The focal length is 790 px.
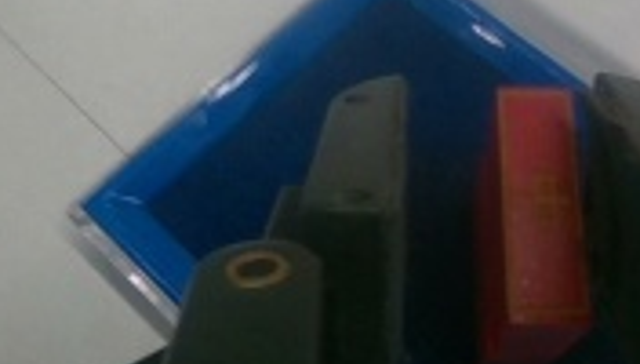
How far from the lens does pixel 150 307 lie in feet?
0.523

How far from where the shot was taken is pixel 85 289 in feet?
0.533

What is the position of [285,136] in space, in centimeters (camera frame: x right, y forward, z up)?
(-0.6, 15.4, 0.9)

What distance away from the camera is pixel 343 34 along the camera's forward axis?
0.161 metres

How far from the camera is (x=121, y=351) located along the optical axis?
6.19 inches

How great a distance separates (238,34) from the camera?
0.594 feet

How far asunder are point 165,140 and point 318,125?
29 mm

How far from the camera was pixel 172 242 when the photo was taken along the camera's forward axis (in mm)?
148

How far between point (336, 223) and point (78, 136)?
0.113 m

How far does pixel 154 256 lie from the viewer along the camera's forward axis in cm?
14.7

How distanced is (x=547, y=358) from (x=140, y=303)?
82 mm

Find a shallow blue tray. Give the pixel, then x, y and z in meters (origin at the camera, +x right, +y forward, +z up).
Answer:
(205,158), at (-0.021, 0.153, 0.005)

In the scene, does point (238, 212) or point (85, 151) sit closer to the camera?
point (238, 212)

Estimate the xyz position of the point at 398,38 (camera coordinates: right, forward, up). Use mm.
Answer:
(16, 160, 29)

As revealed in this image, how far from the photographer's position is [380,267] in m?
0.075

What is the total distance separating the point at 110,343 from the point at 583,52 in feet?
0.377
